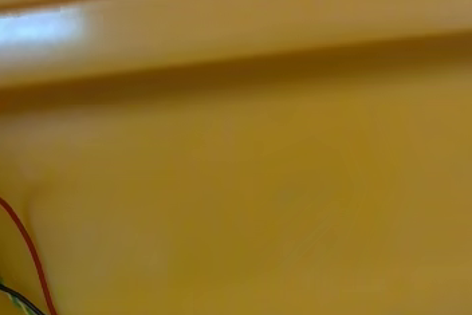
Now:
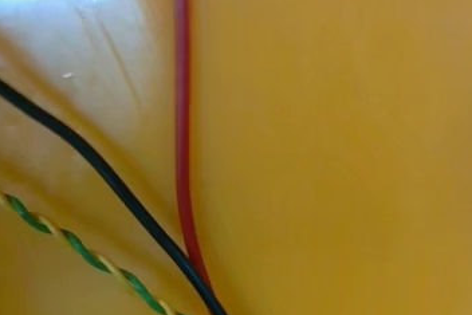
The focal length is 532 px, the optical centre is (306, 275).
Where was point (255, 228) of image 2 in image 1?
[146, 276]
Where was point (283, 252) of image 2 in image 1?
[157, 285]
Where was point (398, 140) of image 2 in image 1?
[196, 247]
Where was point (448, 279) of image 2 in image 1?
[221, 295]
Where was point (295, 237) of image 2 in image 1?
[161, 279]
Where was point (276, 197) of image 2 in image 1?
[153, 265]
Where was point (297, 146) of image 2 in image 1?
[159, 248]
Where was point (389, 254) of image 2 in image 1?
[197, 286]
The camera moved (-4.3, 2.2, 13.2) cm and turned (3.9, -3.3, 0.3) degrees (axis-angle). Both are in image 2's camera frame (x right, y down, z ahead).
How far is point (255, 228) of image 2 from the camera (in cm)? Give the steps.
In image 1: (146, 276)
Lens distortion: small
With the camera's turn undone = (146, 276) rotated by (-3.9, 3.3, -0.3) degrees = (179, 313)
Disparity in y = 313 - 228 = 85 px
Pixels from centre = 313 - 275 = 38 px
Depth = (focal length * move down - pixels from centre * move ahead) / disparity = (532 * 2.2 - 38 * 13.2) / 85 = (1170.4 - 501.6) / 85 = 668.8 / 85 = 7.9 cm
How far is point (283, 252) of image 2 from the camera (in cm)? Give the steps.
In image 1: (157, 285)
Lens distortion: small
With the camera's turn undone = (157, 285) rotated by (-3.9, 3.3, -0.3) degrees = (189, 322)
Disparity in x = 189 - 283 = -94 px
Pixels from centre = 189 - 306 = -117 px
Depth = (focal length * move right - pixels from centre * move ahead) / disparity = (532 * (-4.3) - (-117) * 13.2) / (-94) = (-2287.6 - (-1544.4)) / (-94) = -743.2 / (-94) = 7.9 cm
